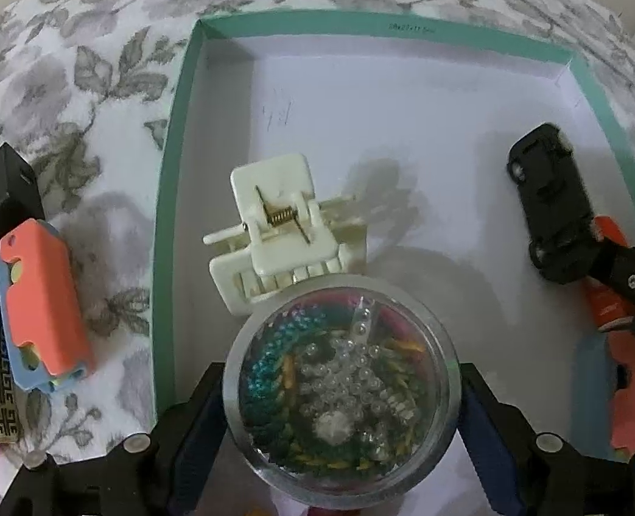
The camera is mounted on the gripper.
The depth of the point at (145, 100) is 17.3 centimeters.
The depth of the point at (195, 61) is 15.3 centimeters.
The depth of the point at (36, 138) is 16.4 centimeters.
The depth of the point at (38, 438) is 11.4 centimeters.
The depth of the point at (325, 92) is 17.4 centimeters.
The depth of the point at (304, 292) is 10.0 centimeters.
